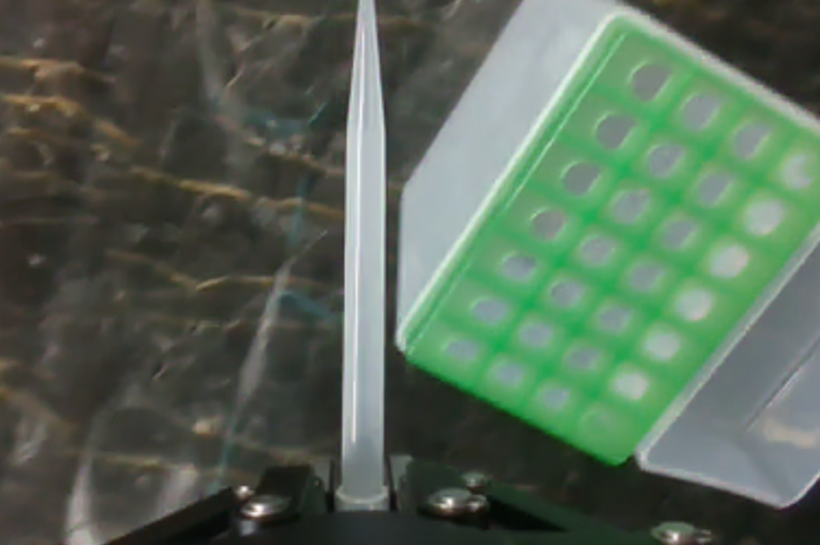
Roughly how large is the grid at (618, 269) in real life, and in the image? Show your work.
Actual size ≈ 12.0 cm
Edge pixels: (520, 416), (742, 85)
Size in pixels = sqrt((742 - 520)^2 + (416 - 85)^2) = 399 px
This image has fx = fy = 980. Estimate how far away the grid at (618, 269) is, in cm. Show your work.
Distance from the camera = focal length * actual size / size in pixels = 980 * 12.0 / 399 = 29.5 cm
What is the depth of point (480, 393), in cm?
31.1
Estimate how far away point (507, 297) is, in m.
0.300
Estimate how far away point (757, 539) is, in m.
0.487
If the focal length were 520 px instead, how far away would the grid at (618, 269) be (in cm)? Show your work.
Distance from the camera = focal length * actual size / size in pixels = 520 * 12.0 / 399 = 15.6 cm
